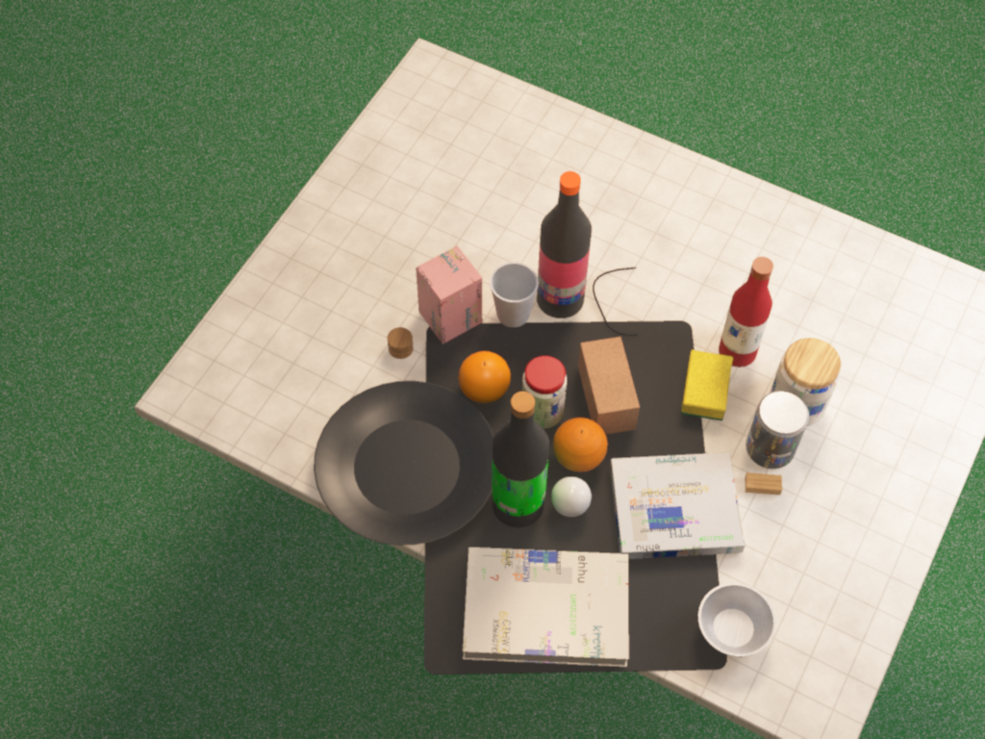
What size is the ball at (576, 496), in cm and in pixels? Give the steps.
Actual size ~ 5.6 cm
Opposite edges: (551, 496), (591, 496)
Size in the image = 591 - 551 = 40 px
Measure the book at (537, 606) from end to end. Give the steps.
Actual size ~ 22.1 cm
Opposite edges: (466, 603), (627, 610)
Size in the image = sqrt((627 - 466)**2 + (610 - 603)**2) = 161 px
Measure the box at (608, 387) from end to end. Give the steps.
Actual size ~ 13.9 cm
Opposite edges: (597, 340), (619, 431)
Size in the image = sqrt((619 - 597)**2 + (431 - 340)**2) = 94 px
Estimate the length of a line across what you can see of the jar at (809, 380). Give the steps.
Actual size ~ 8.4 cm
Opposite edges: (778, 367), (833, 390)
Size in the image = sqrt((833 - 778)**2 + (390 - 367)**2) = 60 px
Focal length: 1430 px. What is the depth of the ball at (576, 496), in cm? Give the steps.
Depth = focal length * actual size / size in the image = 1430 * 5.6 / 40 = 200.2 cm
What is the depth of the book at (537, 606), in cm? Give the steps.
Depth = focal length * actual size / size in the image = 1430 * 22.1 / 161 = 196.3 cm
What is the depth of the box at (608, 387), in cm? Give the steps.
Depth = focal length * actual size / size in the image = 1430 * 13.9 / 94 = 211.5 cm
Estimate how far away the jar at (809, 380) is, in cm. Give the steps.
Depth = focal length * actual size / size in the image = 1430 * 8.4 / 60 = 200.2 cm
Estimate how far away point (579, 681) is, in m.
2.708
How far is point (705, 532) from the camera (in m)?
2.018
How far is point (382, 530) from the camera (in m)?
2.027
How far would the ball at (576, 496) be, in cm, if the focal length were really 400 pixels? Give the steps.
Depth = focal length * actual size / size in the image = 400 * 5.6 / 40 = 56.0 cm
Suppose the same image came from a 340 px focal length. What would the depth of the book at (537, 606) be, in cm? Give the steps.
Depth = focal length * actual size / size in the image = 340 * 22.1 / 161 = 46.7 cm
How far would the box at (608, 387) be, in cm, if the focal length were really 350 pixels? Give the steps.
Depth = focal length * actual size / size in the image = 350 * 13.9 / 94 = 51.8 cm
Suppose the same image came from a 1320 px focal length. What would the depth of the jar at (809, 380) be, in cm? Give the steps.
Depth = focal length * actual size / size in the image = 1320 * 8.4 / 60 = 184.8 cm
